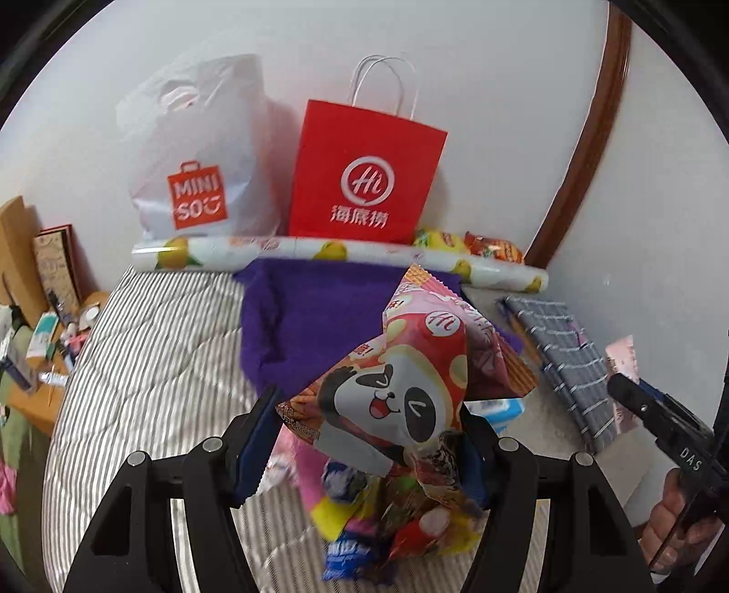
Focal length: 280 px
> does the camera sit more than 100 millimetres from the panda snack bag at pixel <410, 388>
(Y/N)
N.
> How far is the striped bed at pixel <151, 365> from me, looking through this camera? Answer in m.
0.254 metres.
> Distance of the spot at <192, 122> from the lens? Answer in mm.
246 millimetres.
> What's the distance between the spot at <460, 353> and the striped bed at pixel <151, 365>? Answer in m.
0.324 metres.
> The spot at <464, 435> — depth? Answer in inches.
3.1 inches.
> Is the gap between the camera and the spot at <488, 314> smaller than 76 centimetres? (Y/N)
Y.
